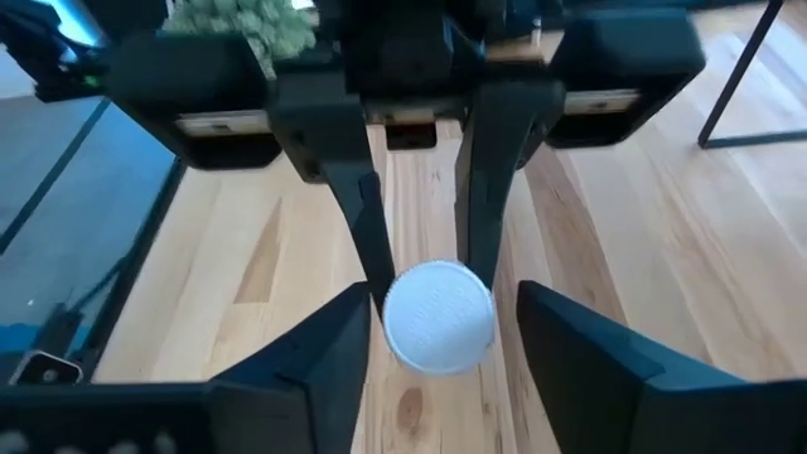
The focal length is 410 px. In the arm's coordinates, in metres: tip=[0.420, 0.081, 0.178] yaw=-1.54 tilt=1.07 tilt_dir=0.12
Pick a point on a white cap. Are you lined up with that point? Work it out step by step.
White cap: pixel (436, 314)
Going straight down, the gripper lands at: (450, 298)
Gap right in the picture ≈ -0.002 m
Gap up in the picture ≈ -0.010 m
Picture right, in the arm's axes = (cos(yaw), sin(yaw)) = (cos(-1.54), sin(-1.54)) = (0.031, -1.000)
Picture up, in the arm's axes = (-sin(yaw), cos(yaw)) = (1.000, 0.031)
Move = gap right * picture right + gap up * picture up = -0.002 * (0.031, -1.000) + (-0.010) * (1.000, 0.031) = (-0.010, 0.002) m
Goal = tip + move = (0.420, 0.081) + (-0.010, 0.002) = (0.410, 0.083) m
Length of the move = sqrt((-0.010)^2 + 0.002^2) = 0.010 m
Lined up (within 0.02 m)? 0.010 < 0.02, so yes
